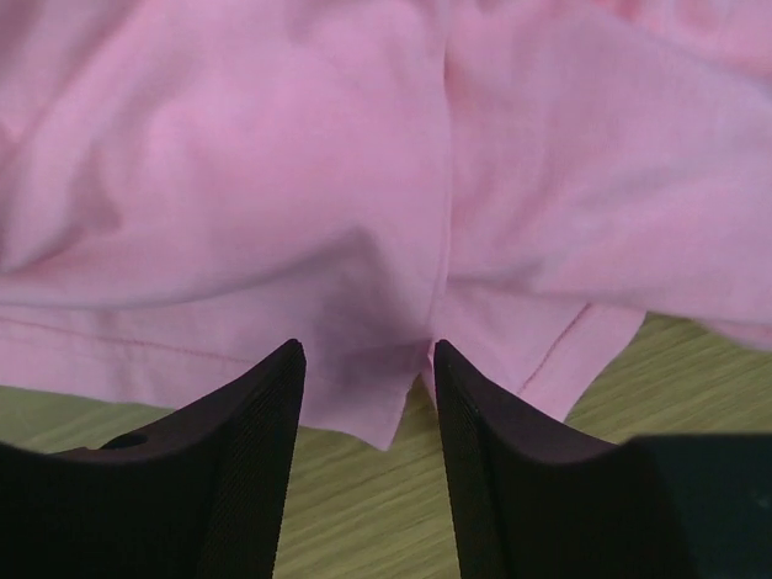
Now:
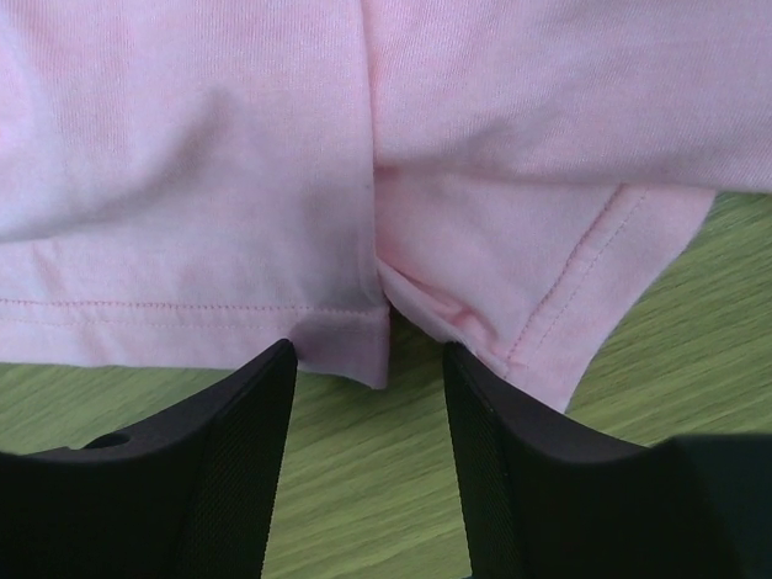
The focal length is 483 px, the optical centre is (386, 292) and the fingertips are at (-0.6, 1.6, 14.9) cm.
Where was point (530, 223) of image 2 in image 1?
[526, 325]
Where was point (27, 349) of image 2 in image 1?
[54, 377]
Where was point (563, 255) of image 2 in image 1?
[545, 348]
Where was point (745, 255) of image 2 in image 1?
[660, 351]
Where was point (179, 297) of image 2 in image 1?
[228, 350]
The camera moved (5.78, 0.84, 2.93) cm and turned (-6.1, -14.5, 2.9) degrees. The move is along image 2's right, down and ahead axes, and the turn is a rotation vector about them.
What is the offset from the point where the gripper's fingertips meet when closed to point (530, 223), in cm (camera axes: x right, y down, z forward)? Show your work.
Same point in image 1: (526, 325)
Lens distortion: small
With the camera's turn undone = (526, 325) rotated by (6.1, 14.5, -2.9) degrees = (673, 263)
Shift in x = 673 - 530 = 143 px
Pixels from centre = 673 - 386 = 287 px
Depth = (focal length * move right - pixels from centre * move ahead) / shift = (483 * 5.78 - 287 * 2.93) / 143 = (2791.74 - 840.91) / 143 = 1950.83 / 143 = 13.6 cm
Right of the camera = (x - centre x) * depth / focal length = (530 - 386) * 13.6 / 483 = 4.1 cm
Down from the camera = (y - centre y) * depth / focal length = (223 - 292) * 13.6 / 483 = -1.9 cm
Offset = (right, down, depth) - fingertips = (4.1, -1.9, 13.6) - (-0.6, 1.6, 14.9) = (4.7, -3.5, -1.3) cm
Between the fingers? no
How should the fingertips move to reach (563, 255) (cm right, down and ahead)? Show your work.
Same point in image 1: (545, 348)
Lens distortion: small
With the camera's turn undone = (545, 348) rotated by (6.1, 14.5, -2.9) degrees = (697, 287)
Shift in x = 697 - 563 = 134 px
Pixels from centre = 697 - 386 = 311 px
Depth = (focal length * move right - pixels from centre * move ahead) / shift = (483 * 5.78 - 311 * 2.93) / 134 = (2791.74 - 911.23) / 134 = 1880.51 / 134 = 14.0 cm
Right of the camera = (x - centre x) * depth / focal length = (563 - 386) * 14.0 / 483 = 5.1 cm
Down from the camera = (y - centre y) * depth / focal length = (255 - 292) * 14.0 / 483 = -1.1 cm
Offset = (right, down, depth) - fingertips = (5.1, -1.1, 14.0) - (-0.6, 1.6, 14.9) = (5.7, -2.7, -0.9) cm
Between the fingers? no
